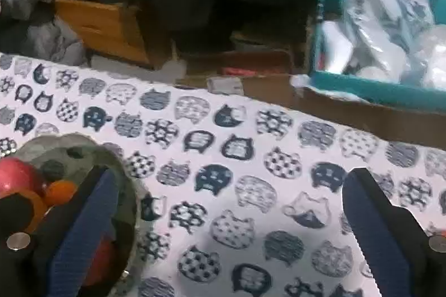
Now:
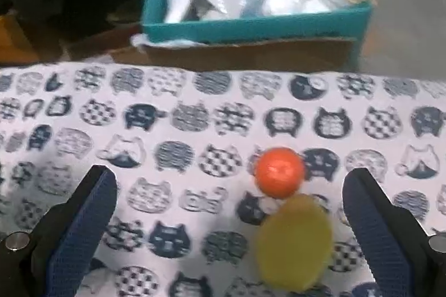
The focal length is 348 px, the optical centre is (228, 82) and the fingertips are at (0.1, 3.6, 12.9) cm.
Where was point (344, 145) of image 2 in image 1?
out of view
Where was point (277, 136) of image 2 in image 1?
out of view
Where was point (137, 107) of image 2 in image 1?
[325, 166]
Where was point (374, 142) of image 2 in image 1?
out of view
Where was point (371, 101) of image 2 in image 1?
out of view
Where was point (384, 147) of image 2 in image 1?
out of view
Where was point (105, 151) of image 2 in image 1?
[291, 208]
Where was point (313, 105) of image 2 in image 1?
out of view
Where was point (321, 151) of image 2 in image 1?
out of view
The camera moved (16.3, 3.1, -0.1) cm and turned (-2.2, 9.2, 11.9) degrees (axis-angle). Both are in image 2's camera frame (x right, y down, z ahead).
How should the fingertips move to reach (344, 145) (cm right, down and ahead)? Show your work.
Match in image 1: out of view, so can't triangulate
Estimated depth ≈ 33.5 cm
Right of the camera ≈ 11.7 cm
Down from the camera ≈ 6.4 cm
From the fingertips = (right, down, depth) − fingertips = (11.7, 6.4, 33.5) − (0.1, 3.6, 12.9) = (11.6, 2.8, 20.6) cm
If I closed now, would that point be between the fingertips? no
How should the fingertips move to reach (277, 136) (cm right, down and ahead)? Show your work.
Match in image 1: out of view, so can't triangulate
Estimated depth ≈ 34.8 cm
Right of the camera = (x − centre x) × depth / focal length = (277 − 228) × 34.8 / 348 = 4.9 cm
Down from the camera = (y − centre y) × depth / focal length = (136 − 82) × 34.8 / 348 = 5.4 cm
From the fingertips = (right, down, depth) − fingertips = (4.9, 5.4, 34.8) − (0.1, 3.6, 12.9) = (4.8, 1.8, 21.9) cm
If I closed now, would that point be between the fingertips? no
